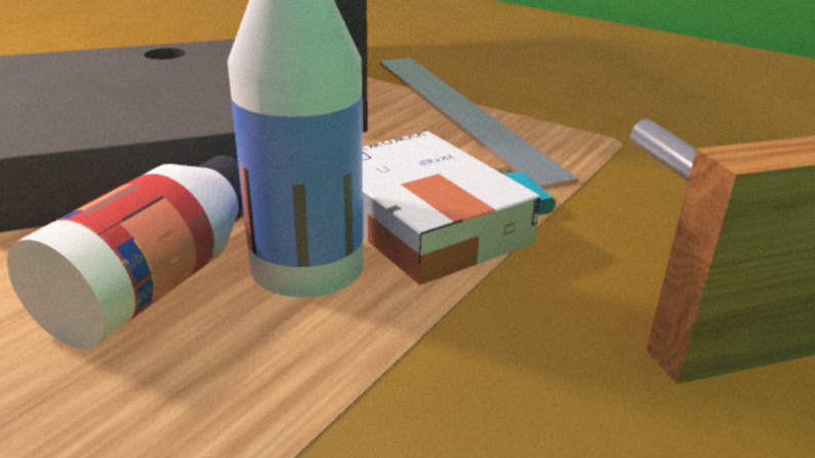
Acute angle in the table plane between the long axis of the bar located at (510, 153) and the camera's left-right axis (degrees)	67
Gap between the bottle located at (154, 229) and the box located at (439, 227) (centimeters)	3.9
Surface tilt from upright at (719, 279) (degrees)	0
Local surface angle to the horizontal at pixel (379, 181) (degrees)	0
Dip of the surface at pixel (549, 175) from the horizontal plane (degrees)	0
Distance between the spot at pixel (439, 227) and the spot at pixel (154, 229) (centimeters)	11.2
